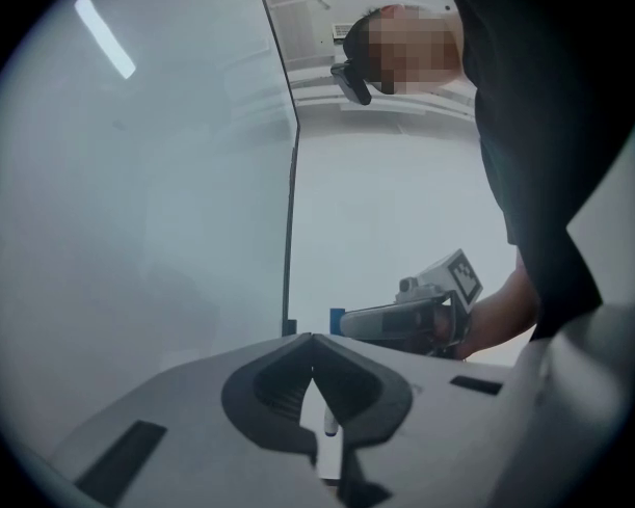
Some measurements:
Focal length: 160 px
**What is the distance between the camera and point (380, 178)? No need to be exact.**
1085 mm

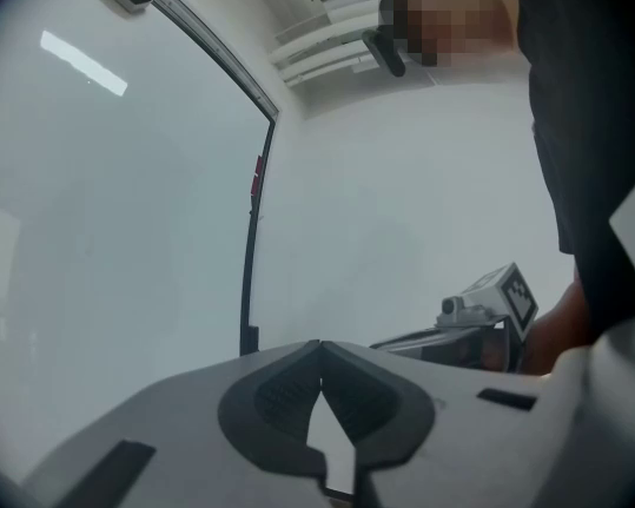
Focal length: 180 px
**What is the distance between the camera and point (242, 375)? No need to be exact.**
61 mm

